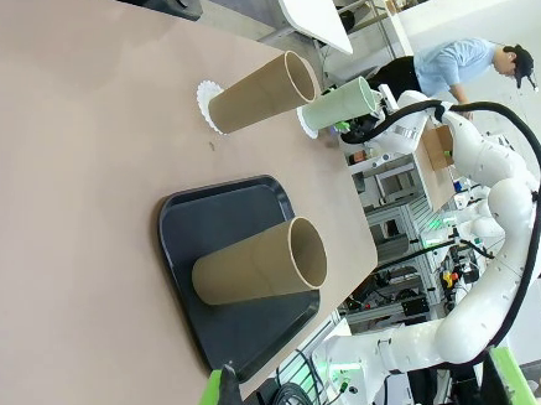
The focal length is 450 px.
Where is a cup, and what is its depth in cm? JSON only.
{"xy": [282, 260], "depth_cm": 48.6}
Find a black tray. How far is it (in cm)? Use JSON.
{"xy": [240, 335], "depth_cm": 61.3}
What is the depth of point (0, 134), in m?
0.348
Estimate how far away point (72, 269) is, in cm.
40.0
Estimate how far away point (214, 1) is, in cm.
249.5
